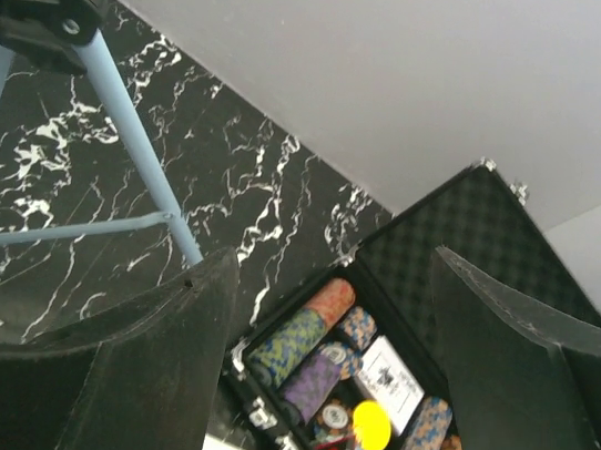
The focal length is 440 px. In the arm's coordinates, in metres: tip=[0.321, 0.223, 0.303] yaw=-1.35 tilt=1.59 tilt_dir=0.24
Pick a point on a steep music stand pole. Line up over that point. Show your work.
Steep music stand pole: at (44, 9)
Going straight down, the gripper lands at: (85, 433)
Gap right in the picture ~ -0.116 m
Gap up in the picture ~ 0.070 m
Picture right, in the arm's axes = (cos(yaw), sin(yaw)) = (cos(-1.35), sin(-1.35)) = (0.219, -0.976)
Picture up, in the arm's axes = (-sin(yaw), cos(yaw)) = (0.976, 0.219)
Move = gap right * picture right + gap up * picture up = -0.116 * (0.219, -0.976) + 0.070 * (0.976, 0.219) = (0.043, 0.129) m
Target = tip + move = (0.321, 0.223) + (0.043, 0.129) = (0.364, 0.352) m
Distance to move = sqrt(0.043**2 + 0.129**2) = 0.136 m
Already lined up (within 0.02 m)? 0.136 >= 0.02, so no
